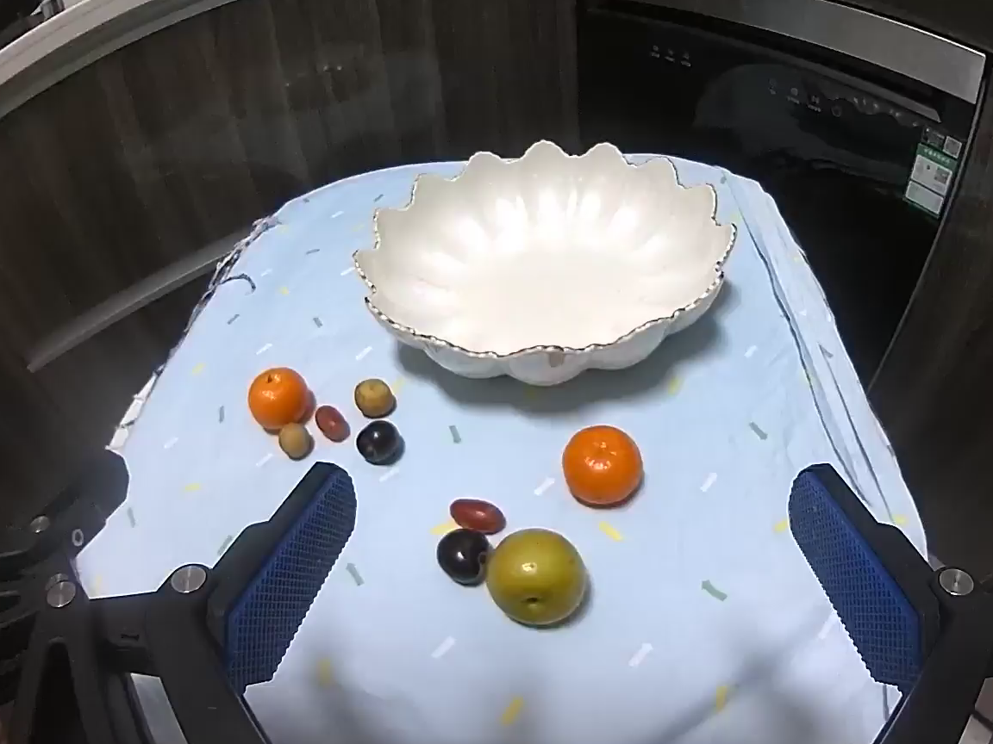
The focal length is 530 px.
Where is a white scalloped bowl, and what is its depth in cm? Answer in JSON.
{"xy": [547, 264], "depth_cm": 45.7}
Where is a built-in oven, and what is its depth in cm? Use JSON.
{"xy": [845, 109], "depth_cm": 47.1}
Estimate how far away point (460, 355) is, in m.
0.302
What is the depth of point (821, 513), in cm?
9.1
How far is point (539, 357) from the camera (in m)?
0.293
